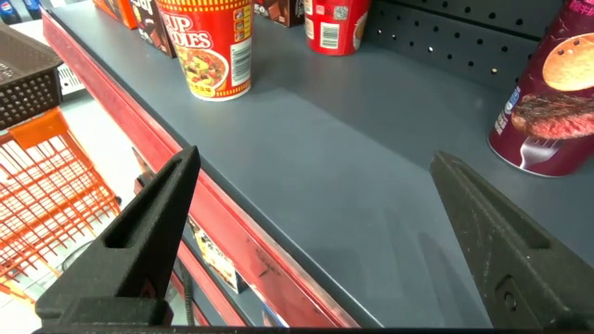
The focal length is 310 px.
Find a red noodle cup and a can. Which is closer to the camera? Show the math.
Red noodle cup: at (335, 17), depth ≈ 37.0 cm
Can: at (207, 23), depth ≈ 26.5 cm
Comparison: 26.5 < 37.0
Answer: can
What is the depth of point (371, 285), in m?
0.195
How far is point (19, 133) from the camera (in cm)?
48.7
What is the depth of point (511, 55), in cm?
32.9
